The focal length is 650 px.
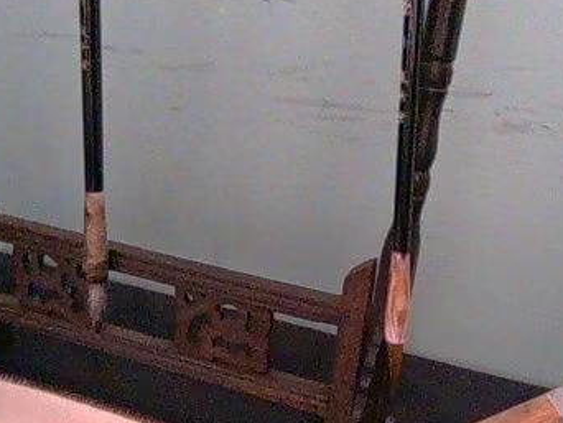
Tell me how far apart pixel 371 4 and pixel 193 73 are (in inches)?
5.11

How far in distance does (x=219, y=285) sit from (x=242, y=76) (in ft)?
0.62

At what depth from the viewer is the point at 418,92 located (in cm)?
22.9

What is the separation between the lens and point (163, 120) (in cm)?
47.4

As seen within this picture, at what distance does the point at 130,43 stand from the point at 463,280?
277 millimetres

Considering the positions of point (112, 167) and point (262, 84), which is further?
point (112, 167)

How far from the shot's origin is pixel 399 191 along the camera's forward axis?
0.789ft

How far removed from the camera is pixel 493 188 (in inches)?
15.59

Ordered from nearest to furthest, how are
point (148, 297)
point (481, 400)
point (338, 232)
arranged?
point (481, 400)
point (338, 232)
point (148, 297)

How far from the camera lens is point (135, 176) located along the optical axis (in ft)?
1.63

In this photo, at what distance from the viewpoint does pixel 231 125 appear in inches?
17.85

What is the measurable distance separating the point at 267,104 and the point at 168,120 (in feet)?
0.25

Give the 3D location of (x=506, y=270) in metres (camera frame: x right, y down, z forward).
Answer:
(0.145, 0.038, 0.406)

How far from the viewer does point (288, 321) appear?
0.48 meters

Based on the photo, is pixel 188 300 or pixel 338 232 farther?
pixel 338 232

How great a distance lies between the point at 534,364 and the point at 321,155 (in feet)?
0.66

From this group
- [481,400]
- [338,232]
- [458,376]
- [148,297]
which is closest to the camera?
[481,400]

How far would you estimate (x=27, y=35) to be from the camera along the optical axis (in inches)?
19.57

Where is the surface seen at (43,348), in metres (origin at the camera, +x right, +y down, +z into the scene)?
(-0.145, 0.084, 0.405)

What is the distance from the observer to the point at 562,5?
0.35m

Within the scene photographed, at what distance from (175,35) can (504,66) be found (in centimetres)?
21.5

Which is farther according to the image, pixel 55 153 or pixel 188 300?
pixel 55 153

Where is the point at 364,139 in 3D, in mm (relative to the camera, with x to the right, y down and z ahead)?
(54, -46, 420)
